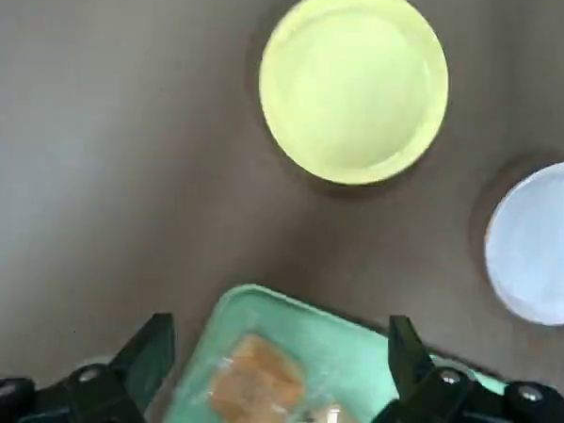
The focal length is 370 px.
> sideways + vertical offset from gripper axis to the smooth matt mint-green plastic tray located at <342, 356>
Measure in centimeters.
To line the gripper up with the smooth matt mint-green plastic tray located at <342, 356> in its own frame, it should move 4.8 cm right and 15.4 cm down.
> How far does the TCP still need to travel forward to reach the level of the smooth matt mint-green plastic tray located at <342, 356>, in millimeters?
About 236 mm.
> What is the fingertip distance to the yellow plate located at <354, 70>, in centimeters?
About 28.2 cm from the yellow plate located at <354, 70>.
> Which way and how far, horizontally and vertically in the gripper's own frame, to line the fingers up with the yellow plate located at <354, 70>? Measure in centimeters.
The alignment correction needed for the yellow plate located at <354, 70> in the gripper frame is 5.6 cm right and 15.4 cm up.
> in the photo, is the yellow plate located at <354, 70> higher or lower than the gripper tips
In the photo, the yellow plate located at <354, 70> appears higher than the gripper tips.
